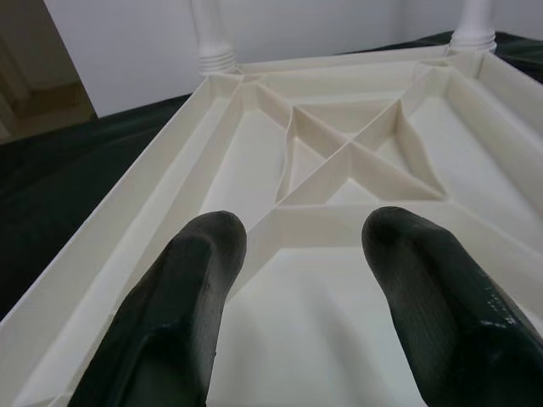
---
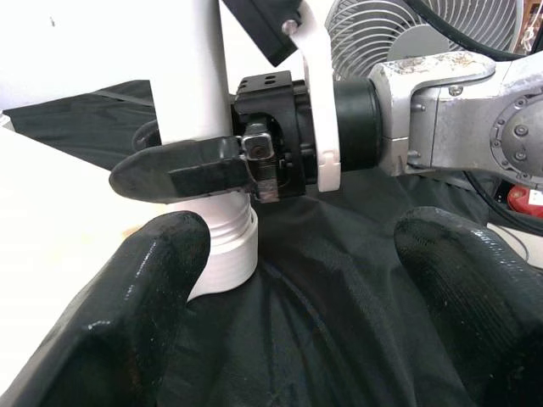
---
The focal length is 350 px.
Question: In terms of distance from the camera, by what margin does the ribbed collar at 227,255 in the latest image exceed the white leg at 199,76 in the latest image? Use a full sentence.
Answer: The additional distance from the camera to the ribbed collar at 227,255 in the latest image, beyond the white leg at 199,76 in the latest image, is 55 millimetres.

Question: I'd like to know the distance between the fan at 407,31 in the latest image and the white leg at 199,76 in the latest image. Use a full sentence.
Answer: A straight line from the fan at 407,31 in the latest image to the white leg at 199,76 in the latest image would be 341 millimetres long.

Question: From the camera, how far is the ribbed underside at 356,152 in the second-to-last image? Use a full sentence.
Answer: From where the picture was taken, the ribbed underside at 356,152 in the second-to-last image is about 253 millimetres away.

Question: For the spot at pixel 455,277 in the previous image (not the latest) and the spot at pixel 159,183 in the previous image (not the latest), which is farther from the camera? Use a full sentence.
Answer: Between the spot at pixel 159,183 in the previous image (not the latest) and the spot at pixel 455,277 in the previous image (not the latest), the one that lies farther from the camera is the spot at pixel 159,183 in the previous image (not the latest).

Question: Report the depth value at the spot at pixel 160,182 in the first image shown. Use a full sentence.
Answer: The camera is separated from the spot at pixel 160,182 in the first image shown by 261 millimetres.

